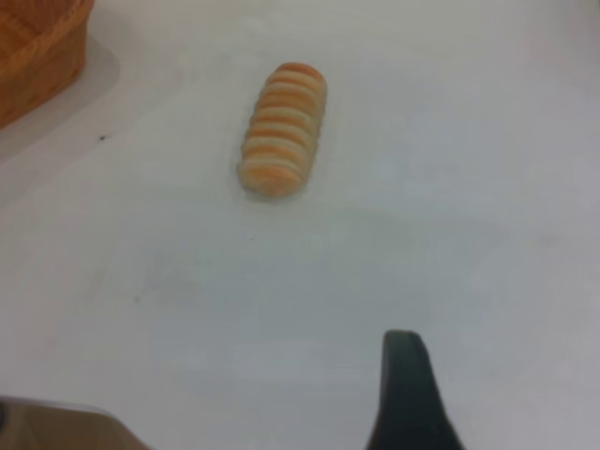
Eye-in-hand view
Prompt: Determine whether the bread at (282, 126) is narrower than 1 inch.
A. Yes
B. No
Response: B

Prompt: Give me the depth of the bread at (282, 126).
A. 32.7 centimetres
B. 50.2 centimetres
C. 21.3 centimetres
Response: B

